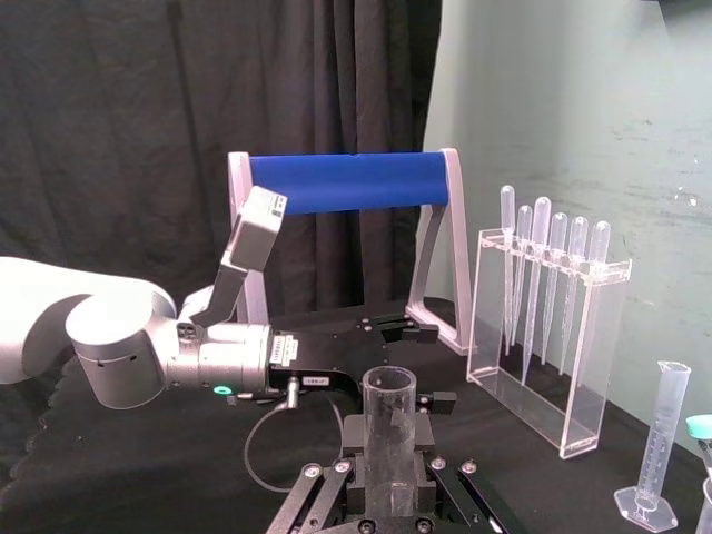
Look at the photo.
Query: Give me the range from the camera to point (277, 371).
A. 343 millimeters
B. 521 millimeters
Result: A.
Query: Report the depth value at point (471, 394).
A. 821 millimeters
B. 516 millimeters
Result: B.
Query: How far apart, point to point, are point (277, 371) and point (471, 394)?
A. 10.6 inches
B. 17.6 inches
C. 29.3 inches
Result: A.
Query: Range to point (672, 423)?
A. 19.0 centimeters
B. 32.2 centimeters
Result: B.
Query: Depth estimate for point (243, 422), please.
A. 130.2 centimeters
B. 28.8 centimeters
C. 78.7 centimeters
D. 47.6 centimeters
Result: D.
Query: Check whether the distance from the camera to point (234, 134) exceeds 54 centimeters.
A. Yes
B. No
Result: A.
